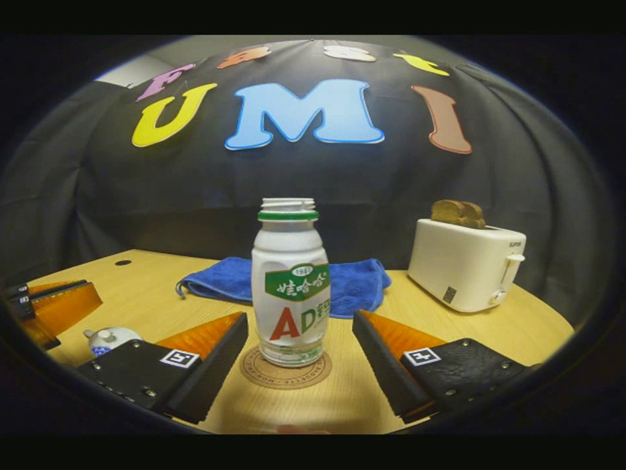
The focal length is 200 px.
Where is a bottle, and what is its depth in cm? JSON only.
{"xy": [290, 265], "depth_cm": 12.4}
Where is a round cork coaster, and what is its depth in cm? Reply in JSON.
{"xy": [278, 377], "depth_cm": 15.1}
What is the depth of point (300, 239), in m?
0.127
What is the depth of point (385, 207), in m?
0.395
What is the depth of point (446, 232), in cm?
24.2
